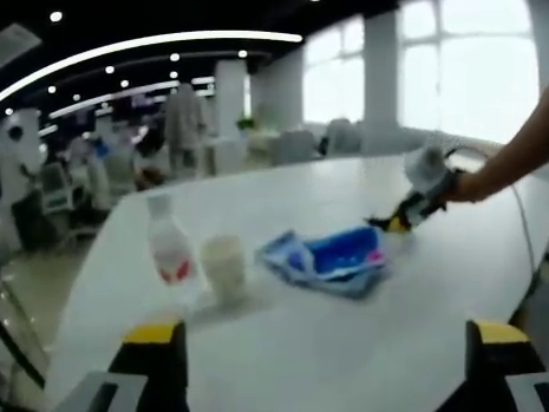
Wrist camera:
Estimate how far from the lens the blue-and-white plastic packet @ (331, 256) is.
0.396 m

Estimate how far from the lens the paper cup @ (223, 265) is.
0.318 m

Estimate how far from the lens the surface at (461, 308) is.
0.264 m

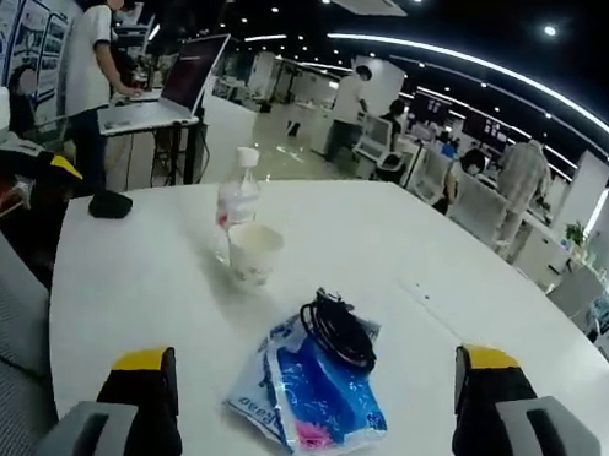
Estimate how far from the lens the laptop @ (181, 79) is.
0.635 m

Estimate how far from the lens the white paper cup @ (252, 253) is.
0.302 m

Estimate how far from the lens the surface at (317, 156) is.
4.194 m

